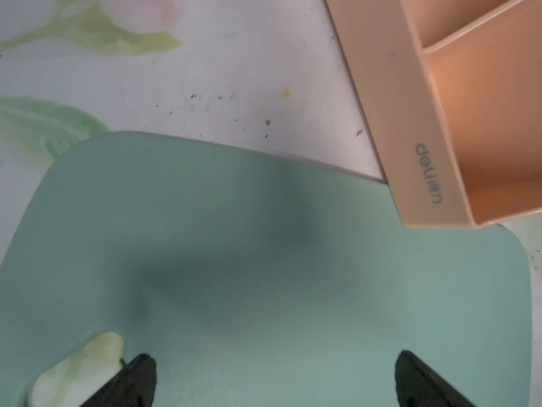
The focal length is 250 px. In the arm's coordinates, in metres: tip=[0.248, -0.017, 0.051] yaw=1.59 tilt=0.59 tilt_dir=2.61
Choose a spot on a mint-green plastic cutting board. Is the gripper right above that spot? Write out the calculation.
Mint-green plastic cutting board: pixel (253, 268)
Going straight down, the gripper lands at: (250, 308)
Error right in the image ≈ 0.001 m
Error up in the image ≈ 0.020 m
Image right, in the arm's axes = (cos(yaw), sin(yaw)) = (cos(1.59), sin(1.59)) = (-0.019, 1.000)
Image up, in the arm's axes = (-sin(yaw), cos(yaw)) = (-1.000, -0.019)
Move = error right × image right + error up × image up = 0.001 × (-0.019, 1.000) + 0.020 × (-1.000, -0.019) = (-0.020, 0.001) m
Goal = tip + move = (0.248, -0.017) + (-0.020, 0.001) = (0.228, -0.016) m
Distance to move = √((-0.020)² + 0.001²) = 0.02002 m
Lined up (within 0.02 m)? 0.02002 ≥ 0.02, so no
